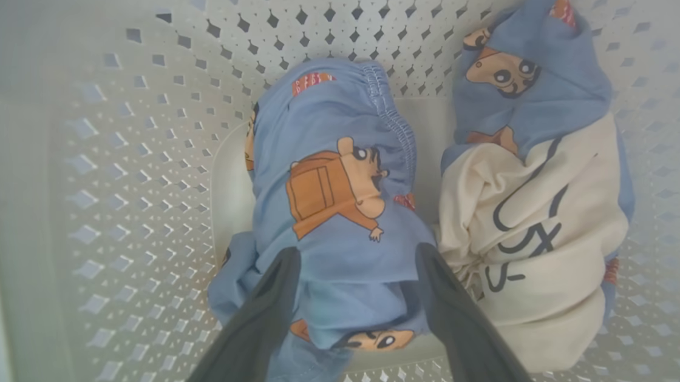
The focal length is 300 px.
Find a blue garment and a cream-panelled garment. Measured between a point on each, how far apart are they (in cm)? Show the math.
Blue garment: pixel (331, 156), depth ≈ 13.7 cm
Cream-panelled garment: pixel (533, 219), depth ≈ 14.1 cm
Gap in the image plane ≈ 10.0 cm
Depth gap = 14.1 − 13.7 = 0.4 cm
Total distance = √(gap in the image plane² + depth gap²) = √(10.0² + 0.4²) = 10.0 cm
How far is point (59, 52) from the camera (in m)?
0.084
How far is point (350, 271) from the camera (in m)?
0.130
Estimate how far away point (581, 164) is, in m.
0.130
